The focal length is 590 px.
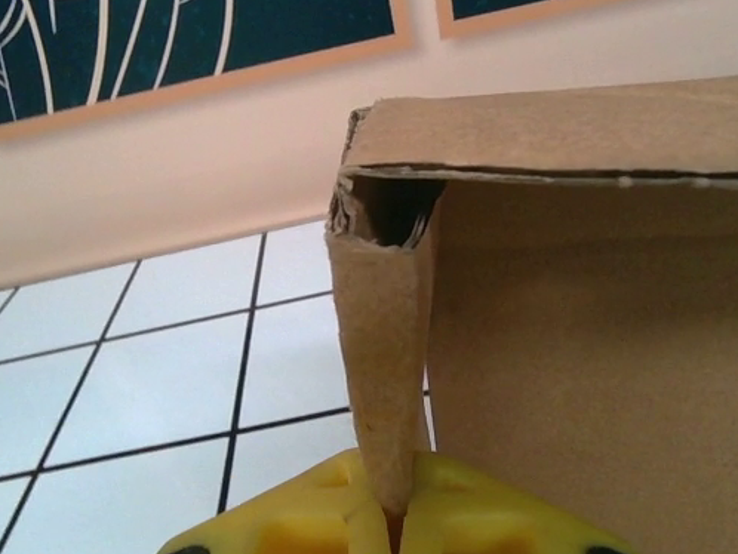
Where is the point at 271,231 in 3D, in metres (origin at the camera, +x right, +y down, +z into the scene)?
(-0.079, -0.037, 0.480)

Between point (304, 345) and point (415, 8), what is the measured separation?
0.251 metres

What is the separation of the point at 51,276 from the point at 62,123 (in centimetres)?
12.5

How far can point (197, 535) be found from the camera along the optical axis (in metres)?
0.068

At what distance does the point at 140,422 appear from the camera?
302mm

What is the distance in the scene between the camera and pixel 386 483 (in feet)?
0.235

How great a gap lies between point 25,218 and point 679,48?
52.6 centimetres

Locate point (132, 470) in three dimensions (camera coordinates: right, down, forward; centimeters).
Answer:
(-11.1, 9.1, 27.6)

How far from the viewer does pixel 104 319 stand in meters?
0.393

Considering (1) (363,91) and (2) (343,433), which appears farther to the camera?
(1) (363,91)

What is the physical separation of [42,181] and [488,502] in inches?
18.90

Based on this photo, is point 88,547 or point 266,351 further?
point 266,351

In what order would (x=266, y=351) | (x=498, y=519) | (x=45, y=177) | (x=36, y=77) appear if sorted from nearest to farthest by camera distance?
(x=498, y=519) < (x=266, y=351) < (x=36, y=77) < (x=45, y=177)

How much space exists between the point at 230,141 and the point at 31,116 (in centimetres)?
14.4

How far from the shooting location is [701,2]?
41.7cm

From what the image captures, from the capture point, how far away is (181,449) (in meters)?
0.280

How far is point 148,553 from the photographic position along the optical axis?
237mm

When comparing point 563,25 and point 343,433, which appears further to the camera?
point 563,25

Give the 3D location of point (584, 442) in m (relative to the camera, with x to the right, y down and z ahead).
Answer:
(0.042, 0.032, 0.113)

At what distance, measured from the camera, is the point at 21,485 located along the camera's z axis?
0.283 metres

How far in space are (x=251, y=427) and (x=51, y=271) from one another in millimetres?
297

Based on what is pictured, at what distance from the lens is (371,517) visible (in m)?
0.071

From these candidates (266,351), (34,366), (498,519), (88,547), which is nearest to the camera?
(498,519)
